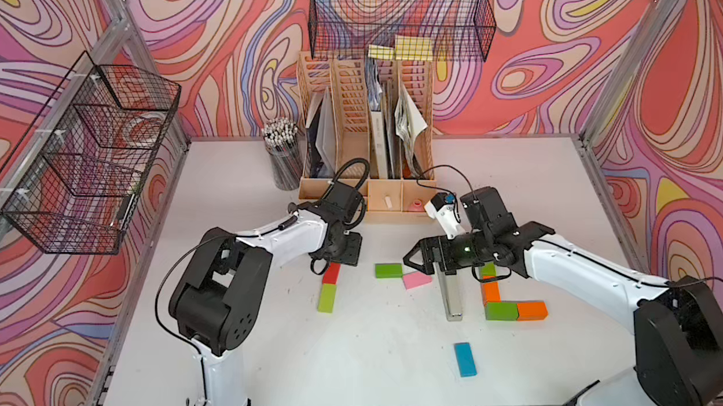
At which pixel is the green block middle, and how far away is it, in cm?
(389, 269), 94.8 cm
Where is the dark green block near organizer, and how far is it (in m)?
(494, 312), 0.902 m
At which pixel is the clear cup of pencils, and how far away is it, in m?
(283, 140), 0.974 m
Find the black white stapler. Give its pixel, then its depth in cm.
(451, 283), 90.6 cm
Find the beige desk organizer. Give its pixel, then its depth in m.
(371, 122), 0.875 m
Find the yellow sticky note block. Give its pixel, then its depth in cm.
(423, 52), 85.3 cm
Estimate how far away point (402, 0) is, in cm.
97.0
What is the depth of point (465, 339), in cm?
86.9
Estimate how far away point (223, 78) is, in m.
1.116
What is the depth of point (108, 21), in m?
0.925
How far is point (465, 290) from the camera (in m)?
0.933
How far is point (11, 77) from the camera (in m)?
0.669
